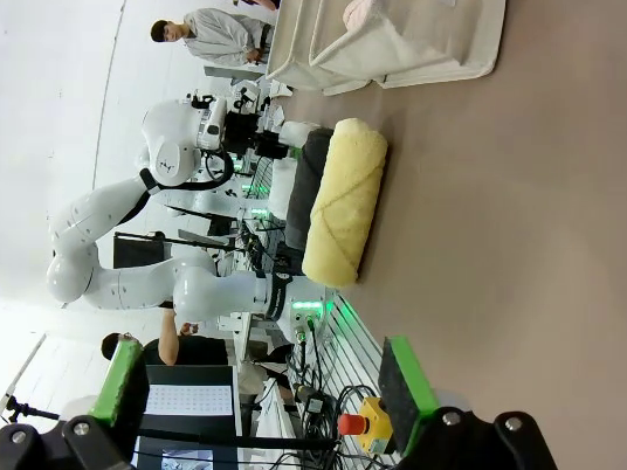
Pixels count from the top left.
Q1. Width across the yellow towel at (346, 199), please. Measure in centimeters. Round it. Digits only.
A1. 8

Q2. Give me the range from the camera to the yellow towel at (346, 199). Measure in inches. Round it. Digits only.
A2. 21

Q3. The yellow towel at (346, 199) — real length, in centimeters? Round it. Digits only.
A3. 23

